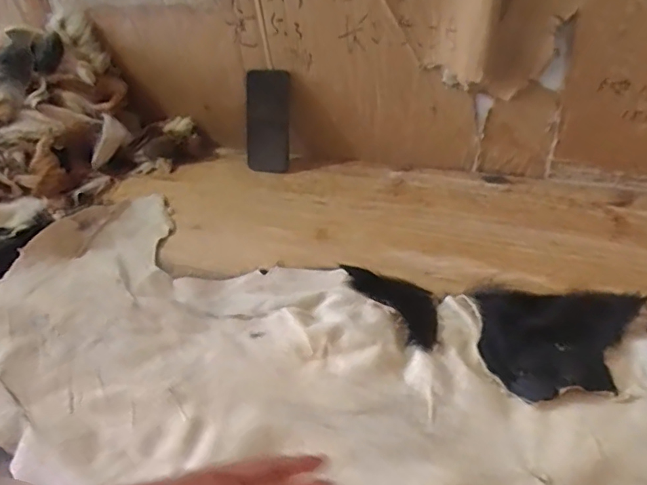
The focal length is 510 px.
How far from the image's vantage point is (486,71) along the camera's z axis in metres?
0.672

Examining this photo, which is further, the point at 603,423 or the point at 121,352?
the point at 121,352

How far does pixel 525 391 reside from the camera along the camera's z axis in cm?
47.1

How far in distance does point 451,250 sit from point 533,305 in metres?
0.151

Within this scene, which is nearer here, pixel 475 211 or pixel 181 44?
pixel 475 211

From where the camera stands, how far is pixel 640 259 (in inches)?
24.03

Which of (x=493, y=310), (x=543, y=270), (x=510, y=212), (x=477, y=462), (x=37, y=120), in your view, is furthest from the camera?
(x=37, y=120)

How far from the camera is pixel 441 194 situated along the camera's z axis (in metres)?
0.758

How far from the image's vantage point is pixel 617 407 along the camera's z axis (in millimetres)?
446

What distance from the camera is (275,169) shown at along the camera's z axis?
882mm

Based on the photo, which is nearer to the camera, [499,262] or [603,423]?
[603,423]

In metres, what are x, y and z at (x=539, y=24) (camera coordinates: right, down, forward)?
(0.268, -0.270, 0.632)

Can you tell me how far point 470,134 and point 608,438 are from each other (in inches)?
18.84

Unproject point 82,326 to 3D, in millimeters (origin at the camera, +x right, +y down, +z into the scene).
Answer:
(-278, 97, 590)

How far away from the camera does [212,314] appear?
23.71 inches

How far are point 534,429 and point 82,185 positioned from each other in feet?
2.471

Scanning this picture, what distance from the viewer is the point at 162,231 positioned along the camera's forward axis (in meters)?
0.751

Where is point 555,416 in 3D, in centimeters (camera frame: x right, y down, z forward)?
(20.4, 15.3, 44.7)

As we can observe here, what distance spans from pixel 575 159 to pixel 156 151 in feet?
2.236

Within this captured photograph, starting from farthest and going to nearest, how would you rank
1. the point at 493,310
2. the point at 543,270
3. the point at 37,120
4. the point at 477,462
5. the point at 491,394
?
the point at 37,120, the point at 543,270, the point at 493,310, the point at 491,394, the point at 477,462

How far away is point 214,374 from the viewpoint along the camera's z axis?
53.3 cm

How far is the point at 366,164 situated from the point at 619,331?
47.6 cm

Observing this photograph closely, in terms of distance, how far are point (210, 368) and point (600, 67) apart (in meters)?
0.591
